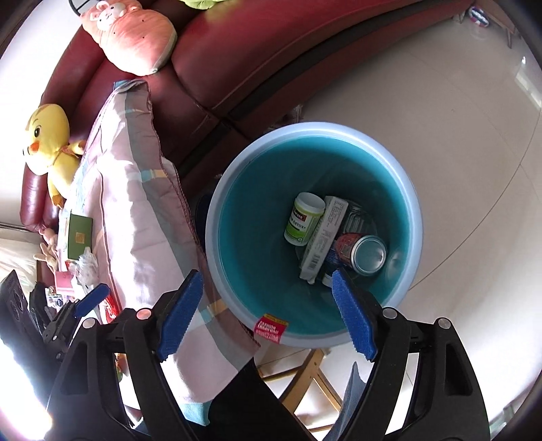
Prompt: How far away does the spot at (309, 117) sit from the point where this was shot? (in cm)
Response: roughly 66.8 cm

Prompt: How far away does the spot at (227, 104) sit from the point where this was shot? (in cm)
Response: roughly 42.7 cm

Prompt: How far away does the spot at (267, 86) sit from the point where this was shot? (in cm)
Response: roughly 44.6 cm

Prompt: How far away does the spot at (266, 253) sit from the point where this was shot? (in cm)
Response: roughly 34.1 cm

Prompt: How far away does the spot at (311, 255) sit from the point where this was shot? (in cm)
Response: roughly 36.0 cm

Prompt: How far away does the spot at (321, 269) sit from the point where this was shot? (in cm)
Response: roughly 37.2 cm

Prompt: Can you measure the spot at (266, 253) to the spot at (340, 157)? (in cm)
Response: roughly 19.2 cm

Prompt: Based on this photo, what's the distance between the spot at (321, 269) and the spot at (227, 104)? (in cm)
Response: roughly 41.1 cm

